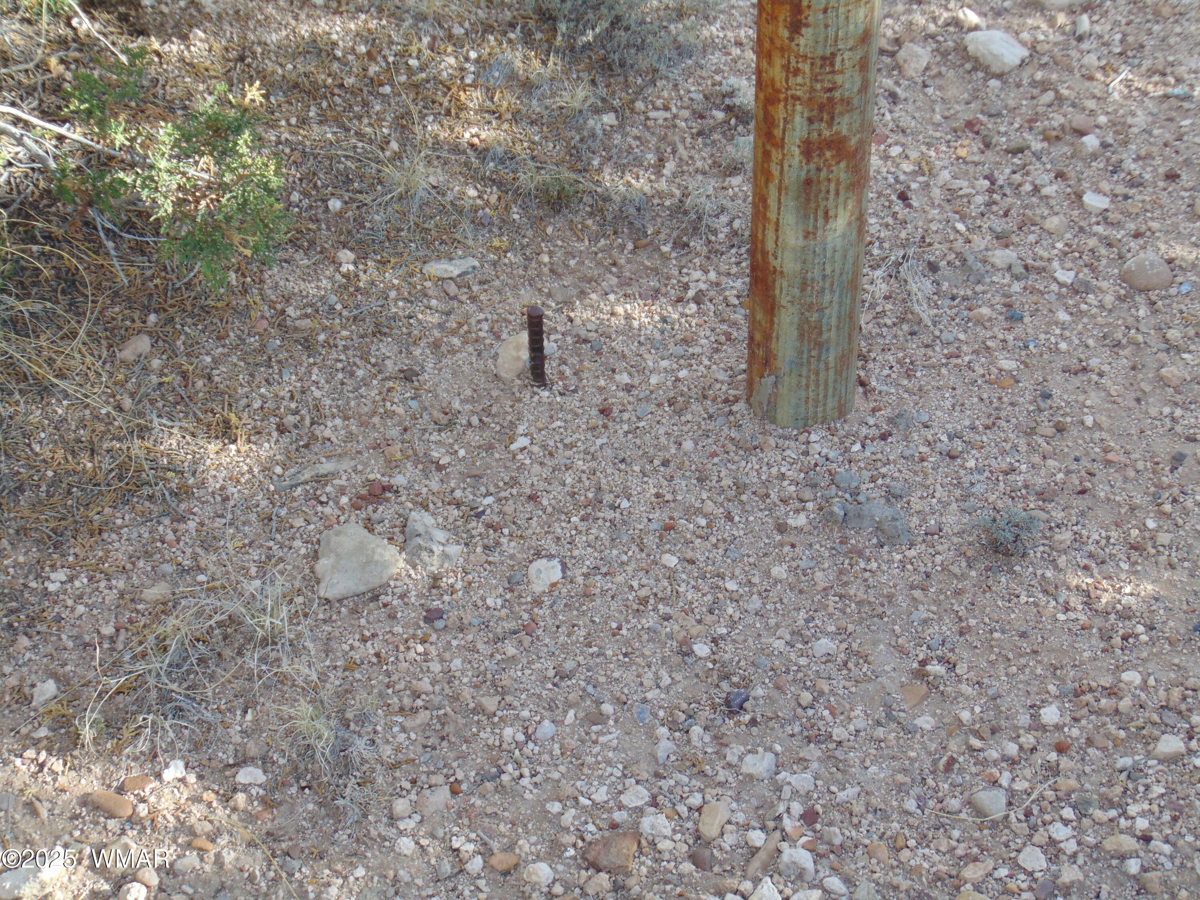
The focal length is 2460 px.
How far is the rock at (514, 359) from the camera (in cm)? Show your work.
Edge pixels: (512, 336), (512, 380)
True span: about 4.6 cm
Span in the image = 380 - 336 = 44 px
Distance from the camera = focal length * true span / span in the image = 2460 * 4.6 / 44 = 257.2 cm
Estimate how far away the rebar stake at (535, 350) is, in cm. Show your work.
Edge pixels: (534, 304), (538, 386)
True span: about 8.4 cm
Span in the image = sqrt((538 - 534)^2 + (386 - 304)^2) = 82 px
Distance from the camera = focal length * true span / span in the image = 2460 * 8.4 / 82 = 252.0 cm
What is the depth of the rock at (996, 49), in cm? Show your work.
Edge pixels: (971, 32), (1015, 67)
True span: about 6.8 cm
Span in the image = sqrt((1015 - 971)^2 + (67 - 32)^2) = 56 px
Distance from the camera = focal length * true span / span in the image = 2460 * 6.8 / 56 = 298.7 cm
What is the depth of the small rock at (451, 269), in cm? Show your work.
Edge pixels: (422, 270), (479, 265)
True span: about 6.3 cm
Span in the image = sqrt((479 - 422)^2 + (270 - 265)^2) = 57 px
Distance from the camera = focal length * true span / span in the image = 2460 * 6.3 / 57 = 271.9 cm
